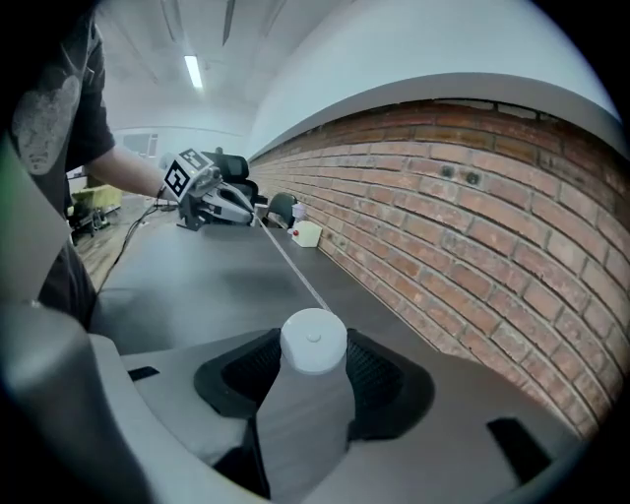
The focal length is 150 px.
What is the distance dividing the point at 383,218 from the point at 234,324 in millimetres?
527

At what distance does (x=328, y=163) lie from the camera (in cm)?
71.8

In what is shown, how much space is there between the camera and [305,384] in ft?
0.678

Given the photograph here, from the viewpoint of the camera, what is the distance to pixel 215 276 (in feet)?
1.265

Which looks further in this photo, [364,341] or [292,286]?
[292,286]

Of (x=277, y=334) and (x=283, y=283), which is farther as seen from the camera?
(x=283, y=283)

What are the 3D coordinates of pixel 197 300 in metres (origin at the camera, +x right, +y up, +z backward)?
(-0.283, -0.105, -0.292)

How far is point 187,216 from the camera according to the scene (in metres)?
0.243

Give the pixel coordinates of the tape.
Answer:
[290,264]

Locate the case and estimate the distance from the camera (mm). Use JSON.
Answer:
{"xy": [313, 341], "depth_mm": 98}

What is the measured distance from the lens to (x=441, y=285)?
32.5cm

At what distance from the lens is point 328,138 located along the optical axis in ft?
2.335

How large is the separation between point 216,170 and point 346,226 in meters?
0.506

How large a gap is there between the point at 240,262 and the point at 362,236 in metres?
0.455

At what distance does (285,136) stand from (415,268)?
51.76 inches

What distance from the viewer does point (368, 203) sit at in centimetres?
52.4

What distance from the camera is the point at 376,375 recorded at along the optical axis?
6.1cm

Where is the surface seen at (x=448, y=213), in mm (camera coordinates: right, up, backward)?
(346, 114, -307)

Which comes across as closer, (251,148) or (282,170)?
(282,170)
